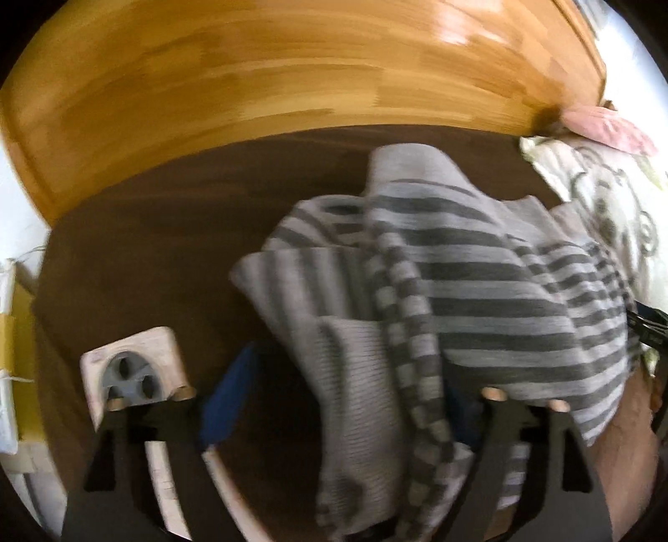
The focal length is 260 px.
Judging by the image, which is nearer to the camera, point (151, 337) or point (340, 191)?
point (151, 337)

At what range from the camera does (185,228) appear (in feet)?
0.57

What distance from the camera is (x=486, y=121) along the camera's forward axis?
0.34 meters

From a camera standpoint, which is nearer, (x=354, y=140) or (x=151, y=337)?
(x=151, y=337)

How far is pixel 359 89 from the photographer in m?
0.23

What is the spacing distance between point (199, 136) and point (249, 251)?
148 mm

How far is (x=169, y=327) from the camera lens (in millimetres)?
137

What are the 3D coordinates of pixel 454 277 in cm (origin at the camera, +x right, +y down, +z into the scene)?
(6.1, 0.0, 11.9)

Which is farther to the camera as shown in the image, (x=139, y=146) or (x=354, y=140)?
(x=354, y=140)

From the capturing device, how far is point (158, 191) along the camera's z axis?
18.7cm

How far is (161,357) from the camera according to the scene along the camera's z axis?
0.12m

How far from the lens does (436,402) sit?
3.42 inches

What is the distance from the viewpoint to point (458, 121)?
12.48 inches

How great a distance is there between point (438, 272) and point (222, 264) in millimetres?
136

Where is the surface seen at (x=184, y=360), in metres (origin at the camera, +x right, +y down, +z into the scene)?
(-0.091, 0.050, 0.130)

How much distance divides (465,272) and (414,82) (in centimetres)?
27.8

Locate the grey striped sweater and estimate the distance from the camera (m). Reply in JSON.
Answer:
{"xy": [480, 292], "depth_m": 0.112}

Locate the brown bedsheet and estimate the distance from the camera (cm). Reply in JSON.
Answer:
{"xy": [167, 250], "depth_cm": 16.2}

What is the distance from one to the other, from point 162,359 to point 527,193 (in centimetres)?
46.5
